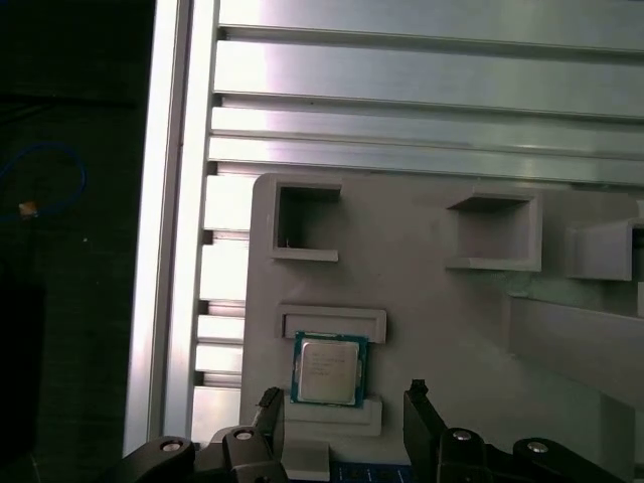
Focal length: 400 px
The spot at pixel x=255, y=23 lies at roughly 9.3 inches from the camera.
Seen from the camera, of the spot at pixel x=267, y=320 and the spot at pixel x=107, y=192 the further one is the spot at pixel x=107, y=192.
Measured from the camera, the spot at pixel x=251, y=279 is 8.8 inches away.
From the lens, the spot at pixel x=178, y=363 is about 8.9 inches away.
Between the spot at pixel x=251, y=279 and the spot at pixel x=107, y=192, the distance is 41.0 inches.
